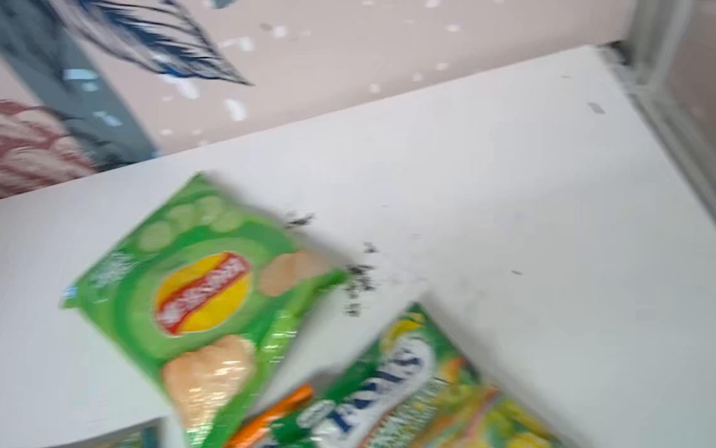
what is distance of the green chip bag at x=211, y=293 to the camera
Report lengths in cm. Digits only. 34
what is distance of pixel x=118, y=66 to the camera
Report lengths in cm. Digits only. 46
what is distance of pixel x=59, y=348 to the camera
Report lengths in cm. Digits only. 40
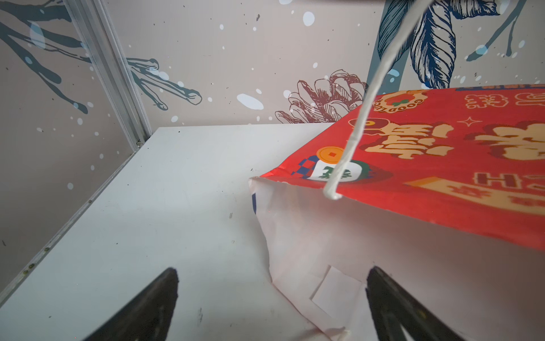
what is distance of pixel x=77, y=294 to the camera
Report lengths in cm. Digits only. 19
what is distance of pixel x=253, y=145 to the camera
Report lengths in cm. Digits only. 40
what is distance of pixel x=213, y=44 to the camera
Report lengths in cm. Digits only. 40
